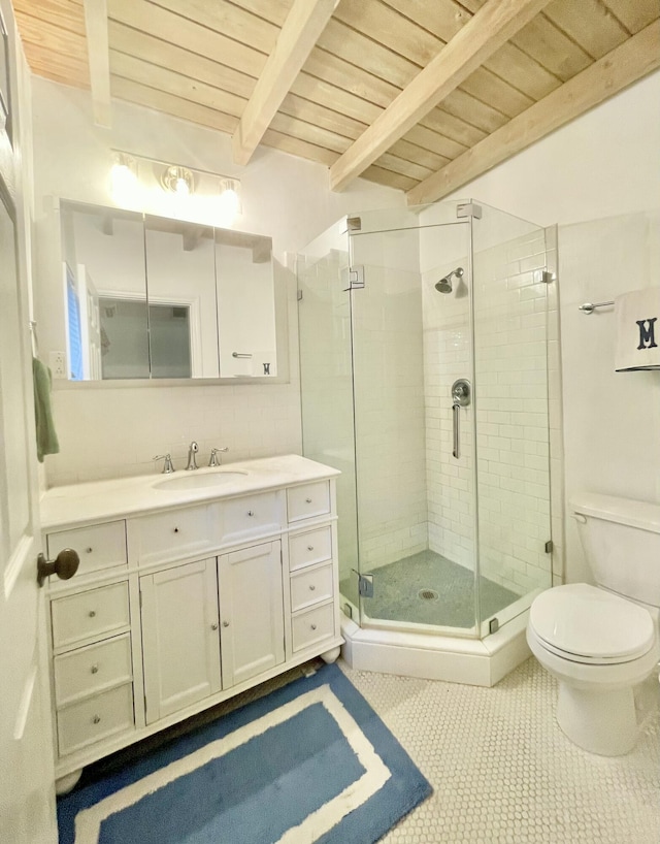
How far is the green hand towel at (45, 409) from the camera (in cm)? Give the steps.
Endpoints: (36, 357), (44, 460)
True span ≈ 32.1 cm
Span in pixels = sqrt((44 - 36)^2 + (460 - 357)^2) = 103 px
Focal length ≈ 370 px
Depth = focal length * true span / span in pixels = 370 * 32.1 / 103 = 115.3 cm
